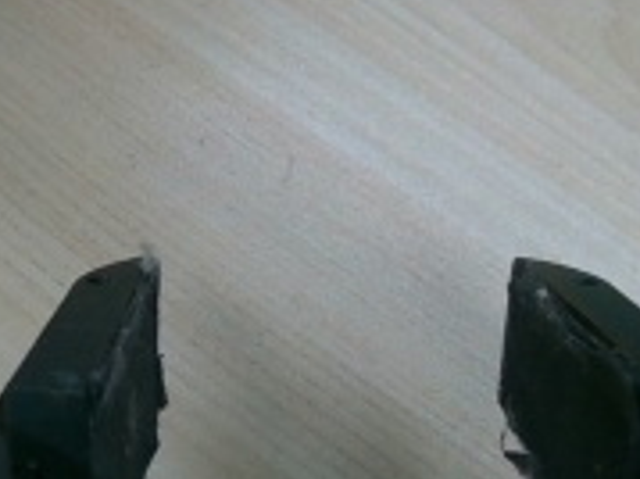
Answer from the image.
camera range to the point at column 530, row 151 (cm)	15
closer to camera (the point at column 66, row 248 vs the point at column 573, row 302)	point at column 573, row 302
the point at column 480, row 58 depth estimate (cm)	15
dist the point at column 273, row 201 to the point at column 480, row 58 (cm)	5
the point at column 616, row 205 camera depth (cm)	15
